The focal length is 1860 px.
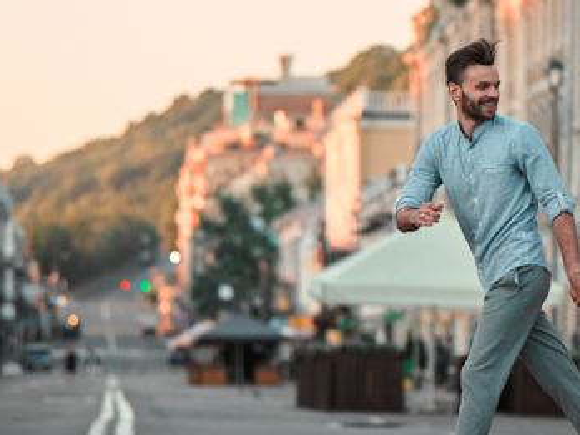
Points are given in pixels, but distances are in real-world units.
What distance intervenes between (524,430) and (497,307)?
531 inches

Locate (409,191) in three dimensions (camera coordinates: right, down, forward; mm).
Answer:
(502, -108, 7806)

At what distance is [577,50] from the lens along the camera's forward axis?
4618cm

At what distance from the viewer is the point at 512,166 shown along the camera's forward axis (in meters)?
7.65

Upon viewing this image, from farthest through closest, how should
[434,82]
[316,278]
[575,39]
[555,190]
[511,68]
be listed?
[434,82] > [511,68] > [575,39] > [316,278] > [555,190]

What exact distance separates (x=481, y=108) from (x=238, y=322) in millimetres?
58388

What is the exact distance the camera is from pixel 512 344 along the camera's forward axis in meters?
7.54

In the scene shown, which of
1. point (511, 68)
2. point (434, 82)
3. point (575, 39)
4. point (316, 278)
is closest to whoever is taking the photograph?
point (316, 278)

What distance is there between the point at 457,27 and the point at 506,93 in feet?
24.3

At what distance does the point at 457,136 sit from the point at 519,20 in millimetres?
46049

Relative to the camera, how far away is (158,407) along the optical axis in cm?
2922

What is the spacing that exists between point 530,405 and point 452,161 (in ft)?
60.9

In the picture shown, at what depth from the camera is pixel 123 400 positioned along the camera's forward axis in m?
33.2

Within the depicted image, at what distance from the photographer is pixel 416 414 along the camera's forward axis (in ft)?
90.5

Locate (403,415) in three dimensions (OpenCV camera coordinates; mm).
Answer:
(1632, 2871, 26838)

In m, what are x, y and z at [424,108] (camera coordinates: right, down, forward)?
(5.07, -4.10, 70.00)

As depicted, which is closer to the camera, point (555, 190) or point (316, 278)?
point (555, 190)

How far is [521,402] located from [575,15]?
2209 cm

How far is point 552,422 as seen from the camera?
23862 millimetres

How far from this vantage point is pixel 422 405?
29.5m

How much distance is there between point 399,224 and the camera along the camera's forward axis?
7.72 meters

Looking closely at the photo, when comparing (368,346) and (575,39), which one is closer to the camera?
(368,346)

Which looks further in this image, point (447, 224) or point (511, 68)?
point (511, 68)
